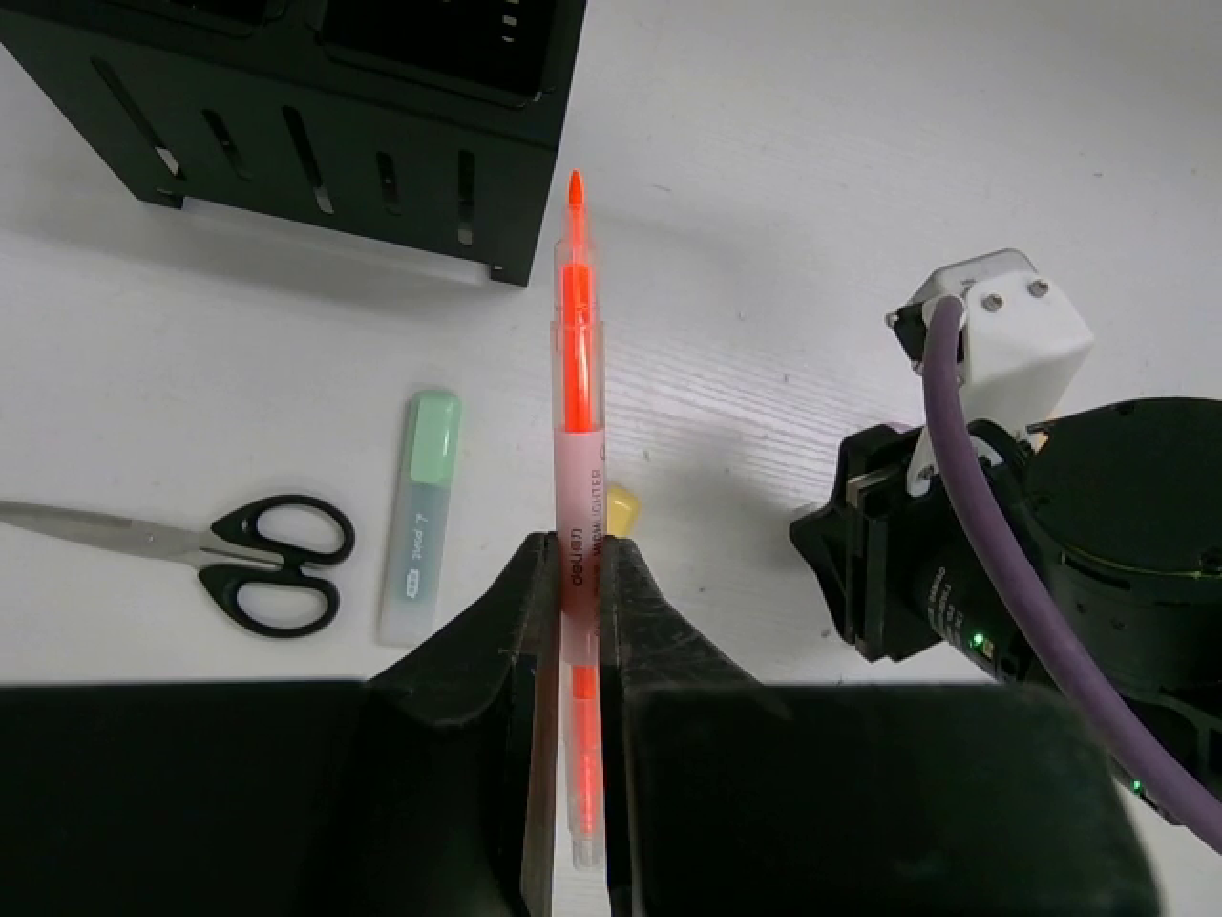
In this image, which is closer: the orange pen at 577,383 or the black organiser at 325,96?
The orange pen is nearer.
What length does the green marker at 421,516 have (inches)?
Probably 4.7 inches.
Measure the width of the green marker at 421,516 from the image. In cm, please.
I'd estimate 2.4 centimeters.
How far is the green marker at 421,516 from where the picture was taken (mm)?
It's roughly 348 millimeters from the lens.
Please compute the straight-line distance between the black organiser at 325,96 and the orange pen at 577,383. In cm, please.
Around 18.5 centimeters.
